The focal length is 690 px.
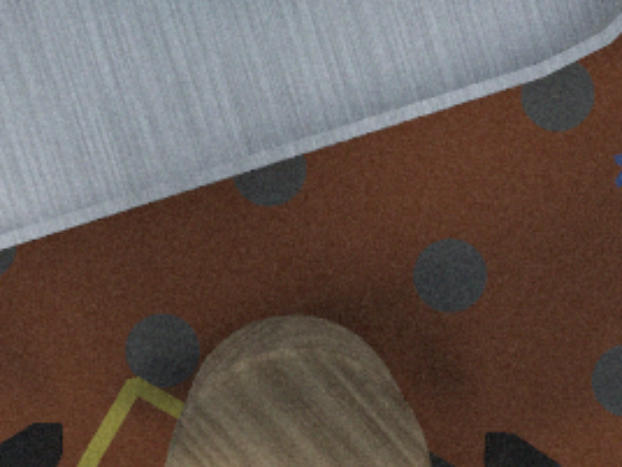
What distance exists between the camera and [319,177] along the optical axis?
157 mm

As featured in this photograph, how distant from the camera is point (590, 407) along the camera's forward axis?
6.49 inches

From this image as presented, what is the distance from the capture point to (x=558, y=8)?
0.503 feet

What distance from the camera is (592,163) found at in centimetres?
16.0

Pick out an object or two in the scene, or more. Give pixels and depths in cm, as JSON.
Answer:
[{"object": "cylinder", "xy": [295, 412], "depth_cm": 12.8}]

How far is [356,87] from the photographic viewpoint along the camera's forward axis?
152 mm
